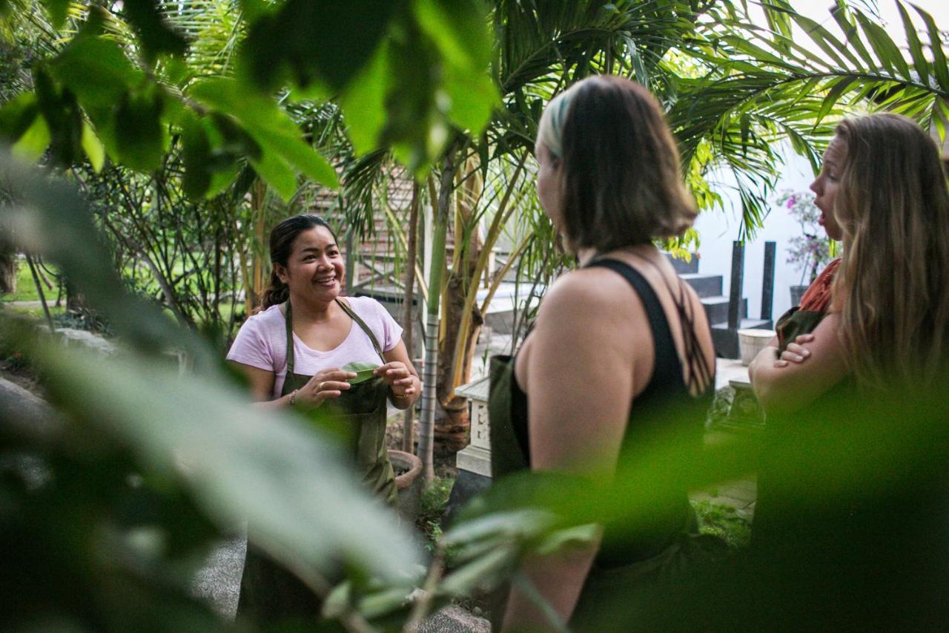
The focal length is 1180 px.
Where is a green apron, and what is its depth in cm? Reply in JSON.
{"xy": [371, 464], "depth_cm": 369.3}
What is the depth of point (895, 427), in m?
1.44
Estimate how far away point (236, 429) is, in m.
1.46
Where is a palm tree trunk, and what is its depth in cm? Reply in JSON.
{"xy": [433, 318], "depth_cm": 478.5}
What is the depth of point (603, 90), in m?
2.39
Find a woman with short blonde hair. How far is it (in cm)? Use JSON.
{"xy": [607, 343], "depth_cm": 226.2}
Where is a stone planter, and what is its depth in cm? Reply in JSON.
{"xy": [407, 483], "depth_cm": 458.7}
